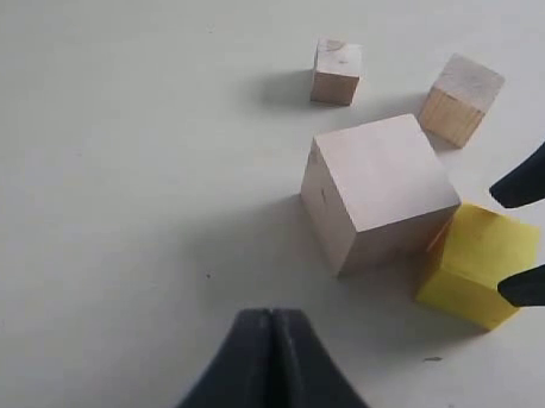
how wide the tiny cube at column 467, row 87 is? (Unit: millimeters)
Around 48 mm across.
Figure out the length of the tiny cube at column 467, row 87. (Unit: millimeters)
close to 68 mm
Tell me how wide the medium wooden cube at column 380, row 196 is. (Unit: millimeters)
Approximately 106 mm.
Looking at this photo, what's the depth of the tiny cube at column 467, row 87? (Unit: millimeters)
Around 487 mm.
distance camera the yellow cube at column 482, row 246
(Unit: millimeters)
It's roughly 400 mm from the lens.
